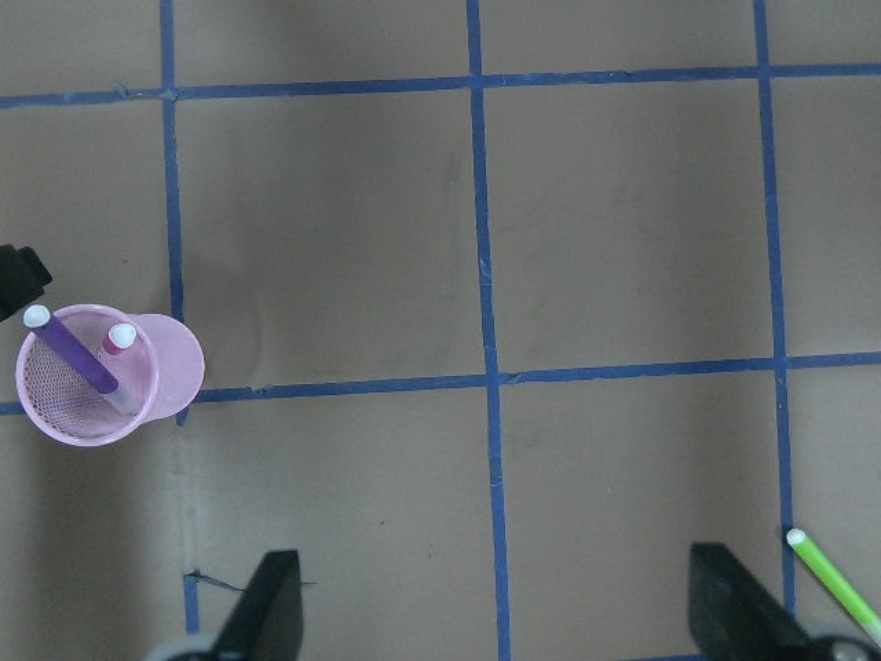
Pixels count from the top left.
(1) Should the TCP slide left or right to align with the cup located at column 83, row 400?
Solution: Left
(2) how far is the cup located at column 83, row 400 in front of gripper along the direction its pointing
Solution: About 27.9 cm
